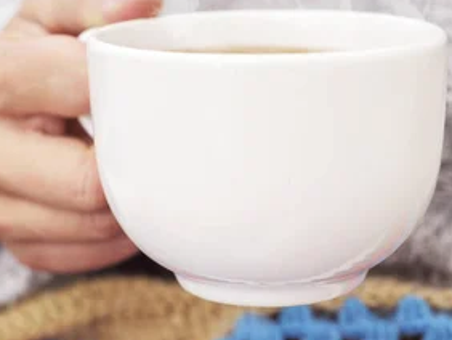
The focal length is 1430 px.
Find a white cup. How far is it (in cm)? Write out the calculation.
Position in the image: (268, 145)
Endpoints: (98, 145), (441, 145)
Apparent size = 441 - 98 = 343 px
Real size ≈ 10.1 cm
Depth = focal length · real size / apparent size = 1430 · 10.1 / 343 = 42.1 cm
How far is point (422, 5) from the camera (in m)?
0.639
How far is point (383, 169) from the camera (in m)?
0.421
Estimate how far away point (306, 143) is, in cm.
40.6
